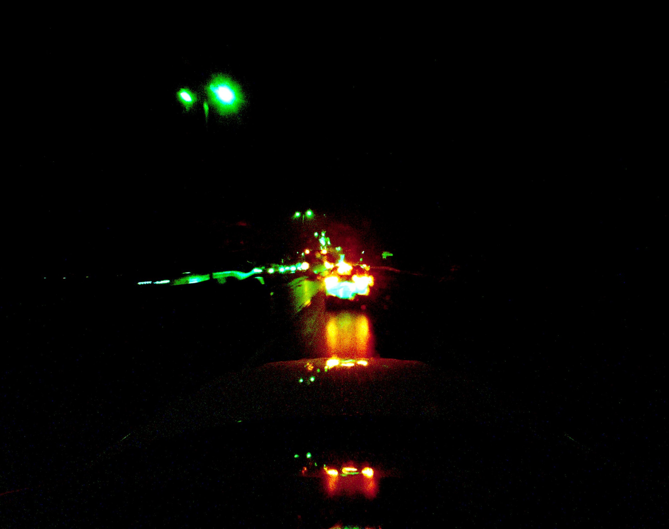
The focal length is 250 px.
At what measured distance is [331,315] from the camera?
7.36m

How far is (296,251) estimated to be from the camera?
4264 centimetres

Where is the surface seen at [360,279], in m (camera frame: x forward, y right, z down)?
(9.21, 0.78, 0.58)

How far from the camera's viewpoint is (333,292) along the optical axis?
9109 mm

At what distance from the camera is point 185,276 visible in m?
20.5

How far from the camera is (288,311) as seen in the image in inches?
321

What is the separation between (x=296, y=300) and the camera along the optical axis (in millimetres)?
10643

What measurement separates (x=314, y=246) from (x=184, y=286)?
110ft

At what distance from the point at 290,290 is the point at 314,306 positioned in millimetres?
5981

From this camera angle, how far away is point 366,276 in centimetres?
983

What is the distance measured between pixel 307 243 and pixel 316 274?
639 inches

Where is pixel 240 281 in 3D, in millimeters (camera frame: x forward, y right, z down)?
(15722, -6165, 1159)

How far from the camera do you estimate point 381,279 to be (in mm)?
39829

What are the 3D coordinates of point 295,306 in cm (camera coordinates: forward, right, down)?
(902, -157, 154)

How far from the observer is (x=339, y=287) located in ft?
30.0
